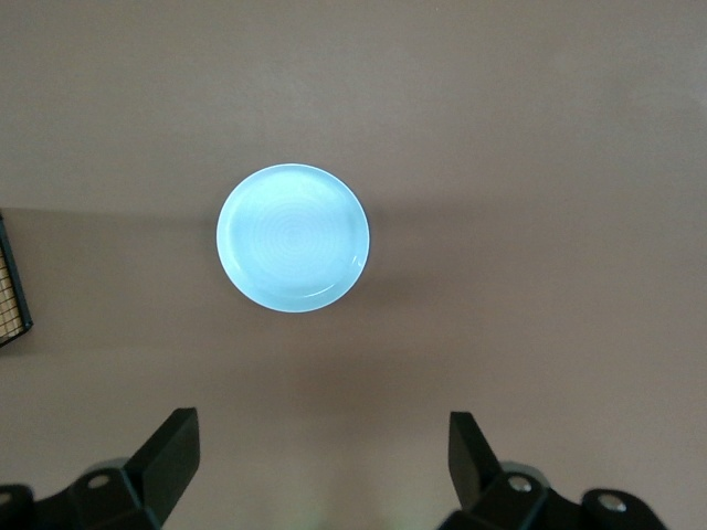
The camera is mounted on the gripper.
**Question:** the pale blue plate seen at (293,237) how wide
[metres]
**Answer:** 0.185 metres

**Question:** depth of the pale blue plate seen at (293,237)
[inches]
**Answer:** 21.2 inches

